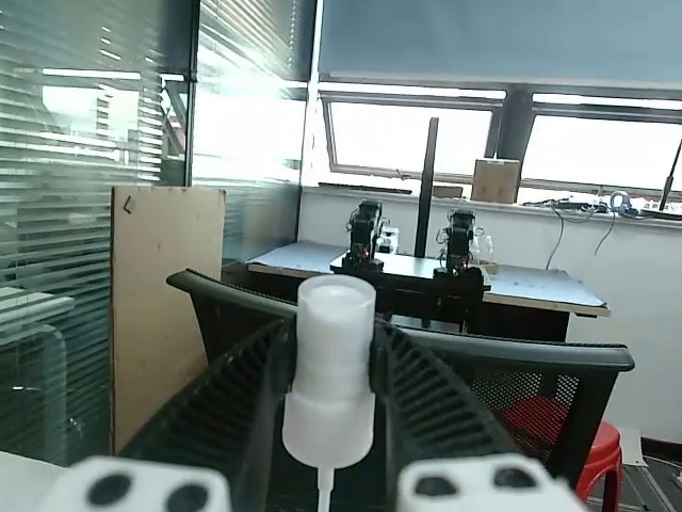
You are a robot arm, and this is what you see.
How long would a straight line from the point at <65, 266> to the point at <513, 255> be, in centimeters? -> I'd say 168.5 centimeters.
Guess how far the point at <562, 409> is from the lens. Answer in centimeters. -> The depth is 47.0 centimeters.
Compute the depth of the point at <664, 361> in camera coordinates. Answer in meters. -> It's about 2.000 meters away.
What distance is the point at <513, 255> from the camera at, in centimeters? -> The camera is 207.3 centimeters from the point at <513, 255>.
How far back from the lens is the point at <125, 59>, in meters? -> I'd say 1.043 meters.
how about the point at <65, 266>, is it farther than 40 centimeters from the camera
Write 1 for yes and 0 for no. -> 1
